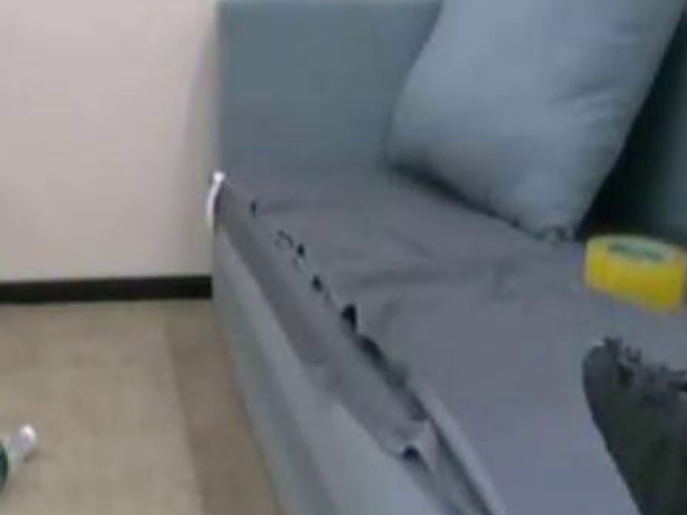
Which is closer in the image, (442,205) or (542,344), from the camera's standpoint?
(542,344)

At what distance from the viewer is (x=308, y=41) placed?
5.771ft

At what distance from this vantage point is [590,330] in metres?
0.903

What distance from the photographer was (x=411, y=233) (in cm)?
120.9

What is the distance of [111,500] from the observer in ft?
3.716

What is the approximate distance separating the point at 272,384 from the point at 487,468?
0.519 meters

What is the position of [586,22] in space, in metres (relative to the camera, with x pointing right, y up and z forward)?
(0.363, 0.268, 1.296)

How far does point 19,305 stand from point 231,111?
2.126 ft

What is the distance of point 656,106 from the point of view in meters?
1.368

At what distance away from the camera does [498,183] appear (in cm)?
134.0

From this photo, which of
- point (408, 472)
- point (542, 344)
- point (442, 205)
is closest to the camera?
point (408, 472)

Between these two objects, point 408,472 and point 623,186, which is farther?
point 623,186

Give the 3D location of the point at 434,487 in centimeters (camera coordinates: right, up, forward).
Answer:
(6.8, -13.3, 59.8)

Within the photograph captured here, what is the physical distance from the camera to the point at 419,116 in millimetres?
1614

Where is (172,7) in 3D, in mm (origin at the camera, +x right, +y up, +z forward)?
(-409, 446, 1804)

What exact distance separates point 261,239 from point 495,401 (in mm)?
557

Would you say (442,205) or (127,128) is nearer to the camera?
(442,205)

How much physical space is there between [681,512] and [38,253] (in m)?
1.873

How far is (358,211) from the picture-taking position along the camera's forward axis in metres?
1.332

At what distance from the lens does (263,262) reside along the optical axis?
3.786ft

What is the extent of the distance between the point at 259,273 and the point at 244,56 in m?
0.677

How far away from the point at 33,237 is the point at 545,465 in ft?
4.928

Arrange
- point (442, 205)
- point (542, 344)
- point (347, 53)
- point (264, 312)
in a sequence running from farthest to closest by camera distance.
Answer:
point (347, 53) > point (442, 205) > point (264, 312) > point (542, 344)
